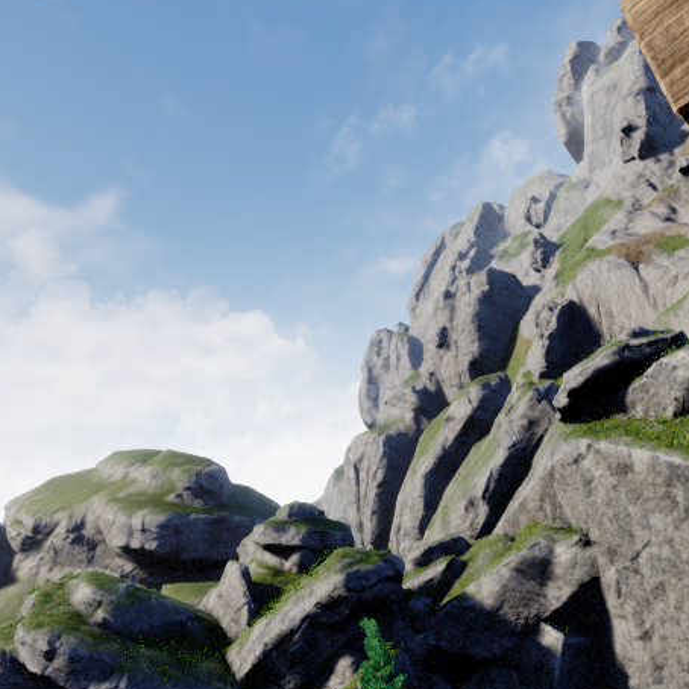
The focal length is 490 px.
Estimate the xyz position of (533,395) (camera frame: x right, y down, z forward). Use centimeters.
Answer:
(1928, 511, 4959)

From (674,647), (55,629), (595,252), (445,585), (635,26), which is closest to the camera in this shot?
(635,26)

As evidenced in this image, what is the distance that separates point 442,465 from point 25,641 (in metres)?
48.2

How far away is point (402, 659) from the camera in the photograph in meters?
28.4

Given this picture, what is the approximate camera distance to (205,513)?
58.4m

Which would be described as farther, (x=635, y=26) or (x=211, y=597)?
(x=211, y=597)

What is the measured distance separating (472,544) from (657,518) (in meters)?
17.4

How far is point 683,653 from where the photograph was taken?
1051 inches

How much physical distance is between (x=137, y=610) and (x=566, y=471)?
98.1ft

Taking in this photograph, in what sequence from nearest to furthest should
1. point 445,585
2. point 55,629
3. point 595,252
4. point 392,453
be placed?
point 55,629, point 445,585, point 595,252, point 392,453

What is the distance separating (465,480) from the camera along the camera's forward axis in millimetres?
47983

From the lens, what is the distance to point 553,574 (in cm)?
3223

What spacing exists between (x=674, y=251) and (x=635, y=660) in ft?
141

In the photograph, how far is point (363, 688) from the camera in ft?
77.1

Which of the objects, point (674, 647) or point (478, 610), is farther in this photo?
point (478, 610)

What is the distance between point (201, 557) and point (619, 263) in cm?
5892

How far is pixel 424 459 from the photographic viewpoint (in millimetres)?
66690

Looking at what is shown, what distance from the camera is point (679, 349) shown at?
30439 millimetres

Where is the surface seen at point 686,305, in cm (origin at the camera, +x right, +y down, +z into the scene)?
(3051, -350, 4278)

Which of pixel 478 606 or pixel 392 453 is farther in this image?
pixel 392 453

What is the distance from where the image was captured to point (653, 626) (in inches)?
1108

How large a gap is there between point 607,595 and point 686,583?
6.48m

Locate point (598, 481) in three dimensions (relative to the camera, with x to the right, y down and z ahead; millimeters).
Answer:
(15803, 8485, 30417)
